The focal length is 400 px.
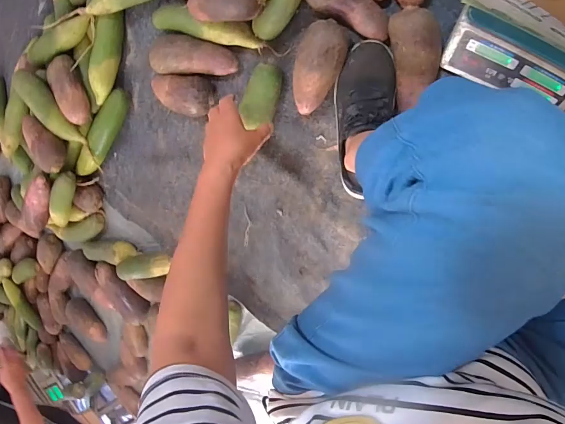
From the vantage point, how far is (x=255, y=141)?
50.1 cm

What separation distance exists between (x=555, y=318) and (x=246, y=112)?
525 millimetres

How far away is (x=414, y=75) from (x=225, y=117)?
0.880 feet

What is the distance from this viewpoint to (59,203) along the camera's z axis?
0.781m

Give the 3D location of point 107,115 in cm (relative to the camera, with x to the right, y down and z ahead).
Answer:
(-35.8, -18.8, 71.6)

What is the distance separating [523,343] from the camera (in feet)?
1.182

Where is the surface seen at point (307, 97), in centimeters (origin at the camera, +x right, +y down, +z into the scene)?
(3.4, -17.0, 57.2)

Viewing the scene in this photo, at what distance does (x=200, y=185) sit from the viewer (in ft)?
1.440

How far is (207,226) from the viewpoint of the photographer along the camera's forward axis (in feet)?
1.347

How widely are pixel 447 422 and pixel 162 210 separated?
696mm

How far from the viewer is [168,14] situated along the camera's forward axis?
2.040 feet

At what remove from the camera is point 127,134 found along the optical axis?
0.765 metres

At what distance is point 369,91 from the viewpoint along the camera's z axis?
1.782ft

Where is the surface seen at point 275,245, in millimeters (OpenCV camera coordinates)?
(-14, 63, 748)

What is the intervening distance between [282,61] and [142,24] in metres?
0.311

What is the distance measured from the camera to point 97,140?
737 millimetres
